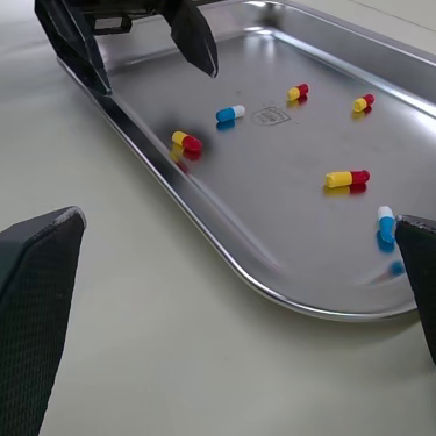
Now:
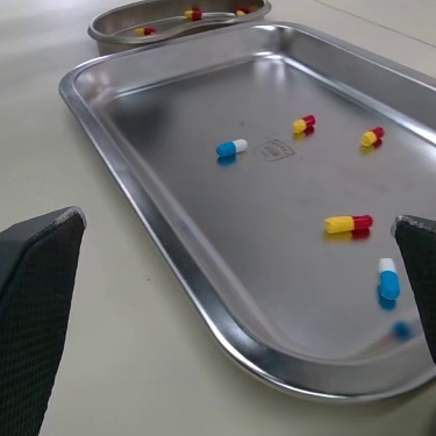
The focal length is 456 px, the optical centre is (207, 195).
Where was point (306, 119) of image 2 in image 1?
[300, 87]
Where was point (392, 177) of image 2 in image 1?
[383, 139]
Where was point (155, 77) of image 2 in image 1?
[149, 50]
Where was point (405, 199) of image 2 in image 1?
[396, 157]
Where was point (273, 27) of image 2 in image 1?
[263, 3]
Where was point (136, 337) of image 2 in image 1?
[155, 281]
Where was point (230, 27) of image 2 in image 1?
[221, 2]
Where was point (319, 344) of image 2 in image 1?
[327, 281]
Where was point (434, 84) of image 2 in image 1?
[419, 54]
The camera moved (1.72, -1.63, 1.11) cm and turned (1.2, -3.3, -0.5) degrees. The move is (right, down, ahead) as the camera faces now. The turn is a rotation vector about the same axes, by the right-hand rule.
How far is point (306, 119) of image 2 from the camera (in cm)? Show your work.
In image 1: (300, 87)
Lens distortion: small
Corrected for the turn = (300, 87) rotated by (-1.2, 3.3, 0.5) degrees = (328, 97)
Parallax in x = 328 - 306 = 22 px
Pixels from centre = 328 - 207 = 121 px
Depth = (focal length × move right - pixels from centre × move ahead) / parallax = (456 × 1.72 - 121 × 1.11) / 22 = (784.32 - 134.31) / 22 = 650.01 / 22 = 29.5 cm
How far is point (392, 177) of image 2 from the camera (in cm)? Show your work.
In image 1: (383, 139)
Lens distortion: small
Corrected for the turn = (383, 139) rotated by (-1.2, 3.3, 0.5) degrees = (414, 149)
Parallax in y = 149 - 177 = -28 px
Pixels from centre = 149 - 195 = -46 px
Depth = (focal length × move down - pixels from centre × move ahead) / parallax = (456 × (-1.63) - (-46) × 1.11) / (-28) = (-743.28 - (-51.06)) / (-28) = -692.22 / (-28) = 24.7 cm
